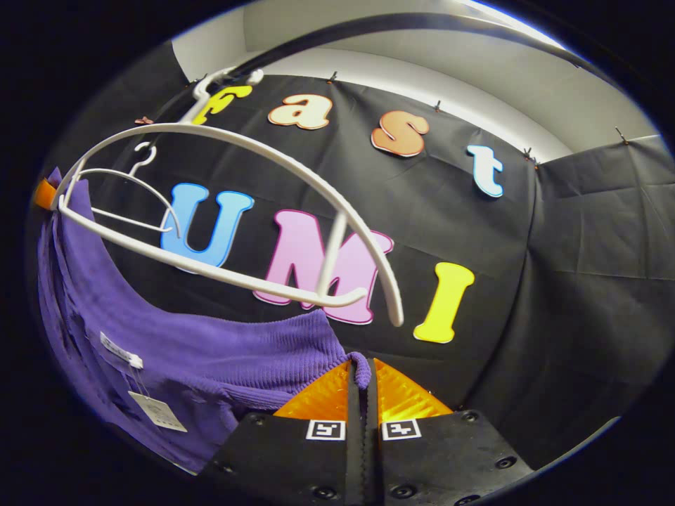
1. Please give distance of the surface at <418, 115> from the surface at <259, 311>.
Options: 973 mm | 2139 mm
973 mm
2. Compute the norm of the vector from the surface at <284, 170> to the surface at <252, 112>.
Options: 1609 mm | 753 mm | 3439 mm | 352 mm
352 mm
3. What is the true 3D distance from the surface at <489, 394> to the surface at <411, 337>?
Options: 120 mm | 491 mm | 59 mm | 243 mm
491 mm
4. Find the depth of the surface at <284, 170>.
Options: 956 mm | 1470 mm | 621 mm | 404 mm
621 mm
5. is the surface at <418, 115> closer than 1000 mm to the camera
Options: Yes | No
Yes
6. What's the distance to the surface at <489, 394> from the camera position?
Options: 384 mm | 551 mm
551 mm
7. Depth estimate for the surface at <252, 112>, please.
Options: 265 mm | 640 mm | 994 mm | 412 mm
640 mm
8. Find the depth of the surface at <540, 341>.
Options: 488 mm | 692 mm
488 mm
